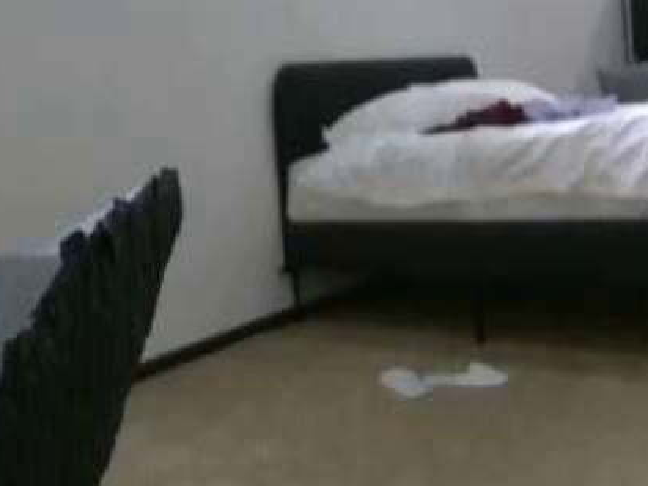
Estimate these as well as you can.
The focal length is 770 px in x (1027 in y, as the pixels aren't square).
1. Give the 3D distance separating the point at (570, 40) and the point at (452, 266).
roughly 9.0 ft
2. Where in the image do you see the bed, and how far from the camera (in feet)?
(606, 169), 7.1 ft
